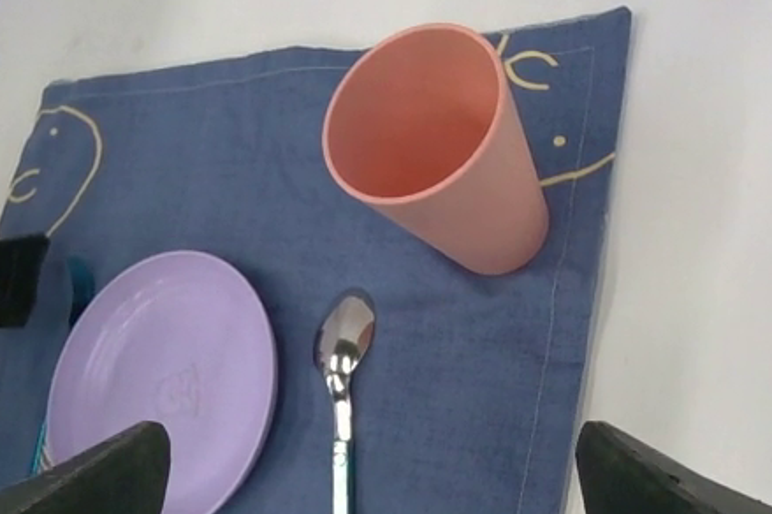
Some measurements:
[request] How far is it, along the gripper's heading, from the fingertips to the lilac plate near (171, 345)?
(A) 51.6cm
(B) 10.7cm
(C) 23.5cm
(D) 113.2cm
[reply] C
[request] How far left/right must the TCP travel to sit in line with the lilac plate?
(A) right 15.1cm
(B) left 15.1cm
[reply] B
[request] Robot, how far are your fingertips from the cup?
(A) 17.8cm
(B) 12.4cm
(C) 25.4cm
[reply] C
